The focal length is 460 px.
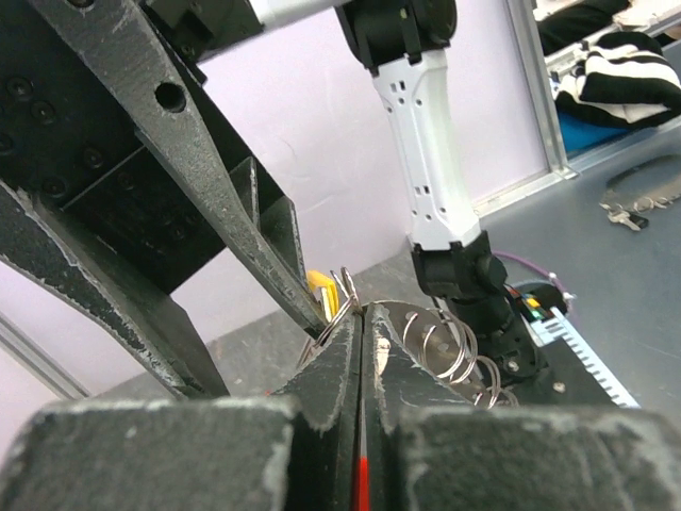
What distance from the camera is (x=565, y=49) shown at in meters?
1.22

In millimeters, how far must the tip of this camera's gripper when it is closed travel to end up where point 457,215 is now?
338

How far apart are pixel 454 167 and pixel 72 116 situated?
14.71 inches

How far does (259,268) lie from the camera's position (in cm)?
12.5

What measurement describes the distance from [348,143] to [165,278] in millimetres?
617

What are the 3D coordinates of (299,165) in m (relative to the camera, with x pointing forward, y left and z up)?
(0.766, 0.066, 0.148)

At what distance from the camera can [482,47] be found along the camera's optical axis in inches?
27.71

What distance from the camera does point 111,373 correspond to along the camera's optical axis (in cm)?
92.8

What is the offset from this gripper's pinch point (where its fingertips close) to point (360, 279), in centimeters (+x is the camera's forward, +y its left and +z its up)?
(66.0, -2.8, -2.3)

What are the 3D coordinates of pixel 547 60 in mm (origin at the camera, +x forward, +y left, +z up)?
(1233, -574, 541)

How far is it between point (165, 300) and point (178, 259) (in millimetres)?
23

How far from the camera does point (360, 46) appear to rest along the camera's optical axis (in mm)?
438

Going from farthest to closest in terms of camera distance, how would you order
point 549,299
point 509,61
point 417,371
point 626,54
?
point 626,54 → point 509,61 → point 549,299 → point 417,371

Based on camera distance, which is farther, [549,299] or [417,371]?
[549,299]

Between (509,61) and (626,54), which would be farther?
(626,54)

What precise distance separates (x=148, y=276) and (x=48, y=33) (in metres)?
0.08

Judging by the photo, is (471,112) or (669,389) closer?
(669,389)

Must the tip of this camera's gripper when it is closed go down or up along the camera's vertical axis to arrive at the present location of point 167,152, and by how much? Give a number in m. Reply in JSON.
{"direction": "up", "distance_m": 0.047}

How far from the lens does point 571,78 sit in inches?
30.62

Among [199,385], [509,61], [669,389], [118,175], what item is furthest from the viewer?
[509,61]

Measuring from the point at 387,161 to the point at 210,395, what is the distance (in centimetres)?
69.8

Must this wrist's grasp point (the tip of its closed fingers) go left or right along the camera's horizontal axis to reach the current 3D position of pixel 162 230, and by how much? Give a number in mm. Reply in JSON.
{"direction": "left", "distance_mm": 72}

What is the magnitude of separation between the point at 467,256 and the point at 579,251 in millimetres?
237

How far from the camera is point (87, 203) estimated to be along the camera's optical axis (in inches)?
6.13

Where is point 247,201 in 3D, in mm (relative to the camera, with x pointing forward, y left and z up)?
(150, 29, 17)

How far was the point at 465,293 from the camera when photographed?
0.49 m

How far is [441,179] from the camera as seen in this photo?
450 millimetres
